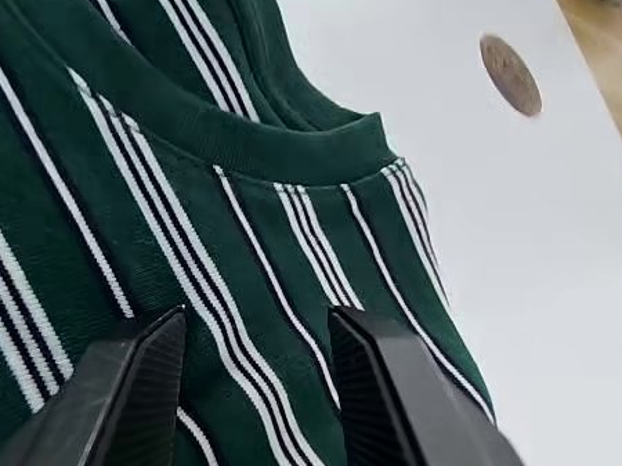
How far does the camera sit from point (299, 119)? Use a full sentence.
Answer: Looking through the camera, point (299, 119) is about 151 mm away.
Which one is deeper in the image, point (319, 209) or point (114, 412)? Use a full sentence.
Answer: In this photo, of point (114, 412) and point (319, 209), the more distant one is point (319, 209).
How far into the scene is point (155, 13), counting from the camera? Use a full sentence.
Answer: The camera's distance to point (155, 13) comes out to 132 mm.
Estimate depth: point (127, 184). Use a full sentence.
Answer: The camera's distance to point (127, 184) comes out to 106 mm.
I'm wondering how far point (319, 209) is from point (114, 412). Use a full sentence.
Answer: As the crow flies, point (114, 412) to point (319, 209) is 101 mm.
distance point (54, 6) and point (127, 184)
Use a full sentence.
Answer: The actual distance between point (54, 6) and point (127, 184) is close to 51 mm.
